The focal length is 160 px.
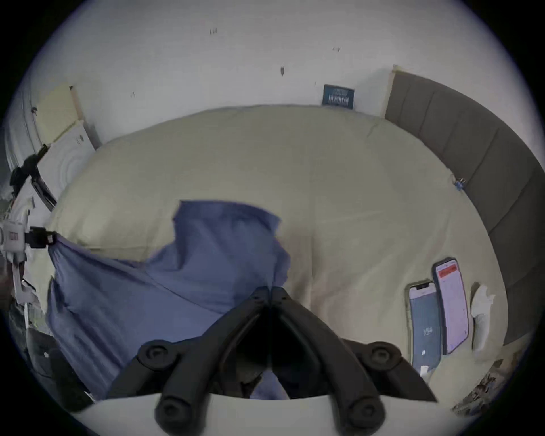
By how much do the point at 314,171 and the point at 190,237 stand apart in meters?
0.264

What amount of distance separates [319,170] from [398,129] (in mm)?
581

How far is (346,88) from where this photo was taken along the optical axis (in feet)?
2.035

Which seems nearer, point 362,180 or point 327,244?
point 327,244

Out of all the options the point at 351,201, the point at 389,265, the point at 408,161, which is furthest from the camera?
the point at 408,161

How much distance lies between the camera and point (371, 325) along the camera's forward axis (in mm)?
149

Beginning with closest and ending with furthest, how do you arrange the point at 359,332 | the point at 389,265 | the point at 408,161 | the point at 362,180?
the point at 359,332 → the point at 389,265 → the point at 362,180 → the point at 408,161

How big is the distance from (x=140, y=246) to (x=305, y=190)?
314mm

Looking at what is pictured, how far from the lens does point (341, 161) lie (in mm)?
343

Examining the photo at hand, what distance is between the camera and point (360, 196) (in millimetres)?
272

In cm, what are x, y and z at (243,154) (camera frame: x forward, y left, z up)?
(37.0, 7.0, 15.5)

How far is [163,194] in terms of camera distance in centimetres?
29.3

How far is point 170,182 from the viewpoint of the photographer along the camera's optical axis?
31.9 cm

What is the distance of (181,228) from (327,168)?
302 millimetres

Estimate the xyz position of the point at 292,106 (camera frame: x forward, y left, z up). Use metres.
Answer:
(0.735, -0.106, 0.609)

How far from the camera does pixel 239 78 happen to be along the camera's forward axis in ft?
2.034

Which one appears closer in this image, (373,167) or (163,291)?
(163,291)

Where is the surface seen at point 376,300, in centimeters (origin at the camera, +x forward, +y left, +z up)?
(16.7, -13.8, -10.8)

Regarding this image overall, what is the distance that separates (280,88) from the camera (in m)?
0.665

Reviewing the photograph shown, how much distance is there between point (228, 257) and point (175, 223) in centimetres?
10.6

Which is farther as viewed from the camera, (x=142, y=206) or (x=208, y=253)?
(x=142, y=206)

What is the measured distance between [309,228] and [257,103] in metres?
0.819

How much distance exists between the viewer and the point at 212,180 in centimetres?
31.3
